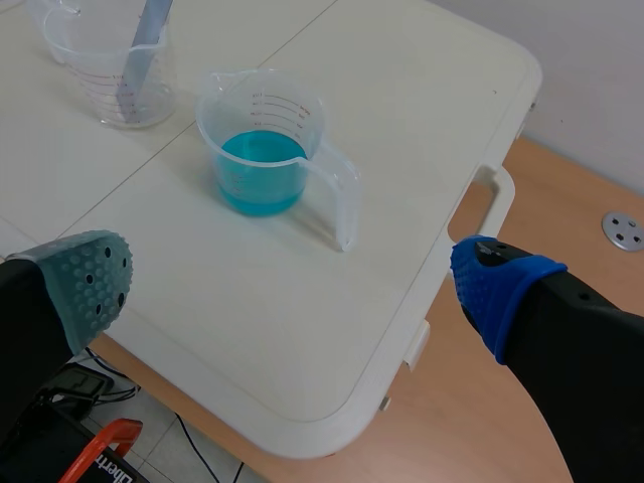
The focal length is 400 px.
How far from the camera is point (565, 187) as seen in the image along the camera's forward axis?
2.345 feet

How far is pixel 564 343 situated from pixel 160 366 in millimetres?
274

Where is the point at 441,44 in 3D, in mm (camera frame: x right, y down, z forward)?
(147, -252, 506)

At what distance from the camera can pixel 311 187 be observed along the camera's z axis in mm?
369

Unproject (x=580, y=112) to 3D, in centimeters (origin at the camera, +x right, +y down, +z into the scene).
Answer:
(44.1, -22.2, 67.8)

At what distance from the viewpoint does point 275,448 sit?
269mm

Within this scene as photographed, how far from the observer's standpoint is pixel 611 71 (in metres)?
0.608

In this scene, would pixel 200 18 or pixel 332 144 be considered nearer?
pixel 332 144

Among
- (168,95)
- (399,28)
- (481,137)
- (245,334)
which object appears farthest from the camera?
(399,28)

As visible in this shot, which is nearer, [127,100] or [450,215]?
[127,100]

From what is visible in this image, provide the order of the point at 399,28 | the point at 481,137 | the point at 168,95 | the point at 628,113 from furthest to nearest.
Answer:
1. the point at 628,113
2. the point at 399,28
3. the point at 481,137
4. the point at 168,95

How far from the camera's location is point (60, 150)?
0.349 metres

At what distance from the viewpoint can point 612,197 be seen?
722 mm

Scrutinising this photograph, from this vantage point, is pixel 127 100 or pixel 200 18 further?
pixel 200 18

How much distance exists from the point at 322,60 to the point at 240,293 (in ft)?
0.960

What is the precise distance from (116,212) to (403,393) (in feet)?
1.236

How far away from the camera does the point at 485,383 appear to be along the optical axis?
500 mm

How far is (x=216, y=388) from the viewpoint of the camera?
0.281 m

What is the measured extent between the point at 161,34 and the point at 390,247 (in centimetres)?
26.1

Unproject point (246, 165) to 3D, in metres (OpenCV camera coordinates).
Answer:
(-0.056, -0.050, 0.269)

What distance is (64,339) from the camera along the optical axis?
0.288 ft

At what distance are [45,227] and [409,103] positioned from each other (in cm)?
37.7

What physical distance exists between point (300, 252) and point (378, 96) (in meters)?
0.217
